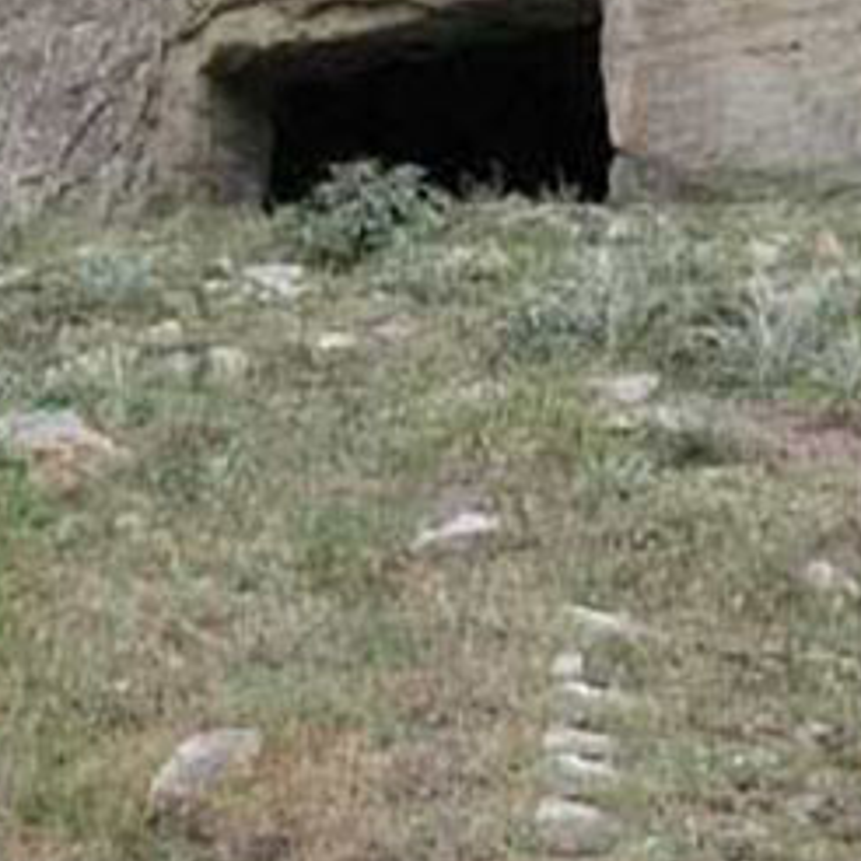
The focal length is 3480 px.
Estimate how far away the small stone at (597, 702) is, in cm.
670.3
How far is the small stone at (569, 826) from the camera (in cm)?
603.5
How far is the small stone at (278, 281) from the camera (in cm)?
1137.1
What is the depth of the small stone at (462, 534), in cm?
789.5
